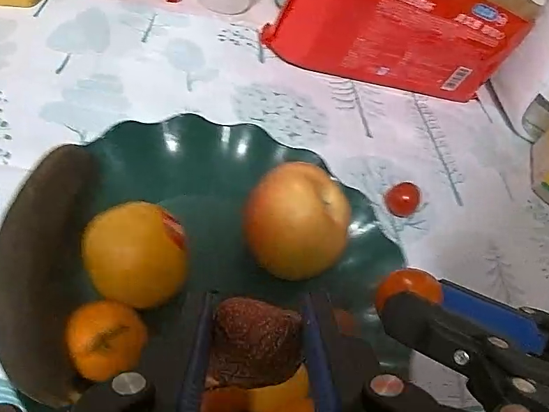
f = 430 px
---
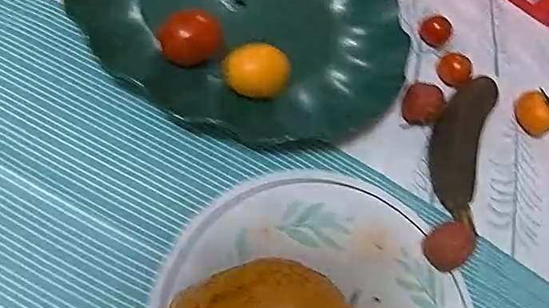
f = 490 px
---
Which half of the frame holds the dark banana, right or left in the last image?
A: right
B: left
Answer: A: right
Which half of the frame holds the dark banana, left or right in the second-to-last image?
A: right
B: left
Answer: B: left
